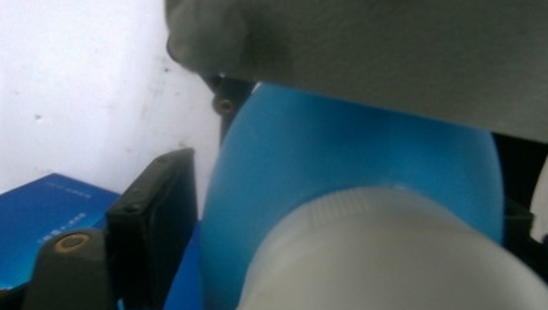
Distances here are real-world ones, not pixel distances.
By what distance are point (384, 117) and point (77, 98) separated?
0.345 m

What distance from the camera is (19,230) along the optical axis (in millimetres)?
256

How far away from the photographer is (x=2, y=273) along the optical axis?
0.214m

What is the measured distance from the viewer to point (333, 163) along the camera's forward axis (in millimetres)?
81

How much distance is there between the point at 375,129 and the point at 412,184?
0.052 feet

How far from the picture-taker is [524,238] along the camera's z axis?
0.095 metres

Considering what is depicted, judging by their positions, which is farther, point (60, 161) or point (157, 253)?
point (60, 161)

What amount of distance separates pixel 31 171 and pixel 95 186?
75 millimetres

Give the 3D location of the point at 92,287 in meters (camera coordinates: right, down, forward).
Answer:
(-0.036, 0.026, 0.064)

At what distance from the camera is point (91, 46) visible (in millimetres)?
320

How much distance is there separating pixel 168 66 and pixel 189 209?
0.240m

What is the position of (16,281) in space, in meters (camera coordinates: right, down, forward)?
(-0.168, 0.083, 0.211)

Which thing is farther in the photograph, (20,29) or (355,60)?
(20,29)

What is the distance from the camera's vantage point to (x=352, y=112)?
82 millimetres

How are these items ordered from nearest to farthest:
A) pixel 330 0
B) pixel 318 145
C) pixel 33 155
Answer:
pixel 330 0, pixel 318 145, pixel 33 155

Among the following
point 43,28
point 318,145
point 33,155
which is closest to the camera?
point 318,145

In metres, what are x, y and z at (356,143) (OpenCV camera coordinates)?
(0.020, -0.003, 0.081)

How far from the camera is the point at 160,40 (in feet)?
1.041

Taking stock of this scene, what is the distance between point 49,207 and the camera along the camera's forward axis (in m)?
0.294

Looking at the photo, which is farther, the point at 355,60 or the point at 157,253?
the point at 157,253

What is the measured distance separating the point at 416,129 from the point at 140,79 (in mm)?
305

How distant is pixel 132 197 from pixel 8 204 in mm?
270

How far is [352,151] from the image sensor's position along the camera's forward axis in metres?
0.081
